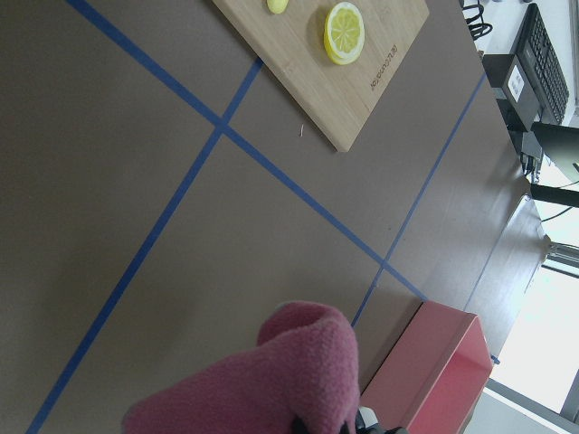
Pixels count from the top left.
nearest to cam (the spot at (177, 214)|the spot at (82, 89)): spot at (82, 89)
